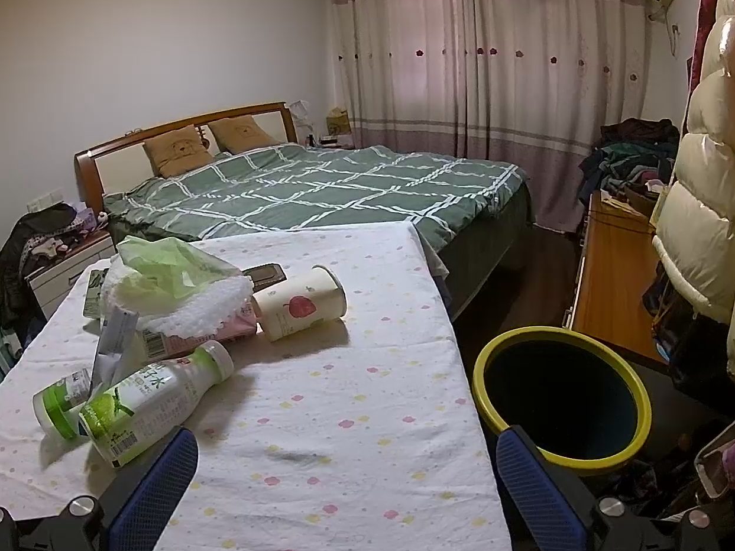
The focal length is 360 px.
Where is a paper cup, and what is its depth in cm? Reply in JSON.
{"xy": [298, 303], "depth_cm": 36.2}
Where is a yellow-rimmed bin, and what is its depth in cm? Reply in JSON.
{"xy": [571, 391], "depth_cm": 44.5}
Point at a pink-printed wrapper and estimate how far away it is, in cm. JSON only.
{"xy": [157, 340], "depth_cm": 31.1}
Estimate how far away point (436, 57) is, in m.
2.402
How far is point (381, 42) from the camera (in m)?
2.575
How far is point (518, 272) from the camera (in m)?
2.116
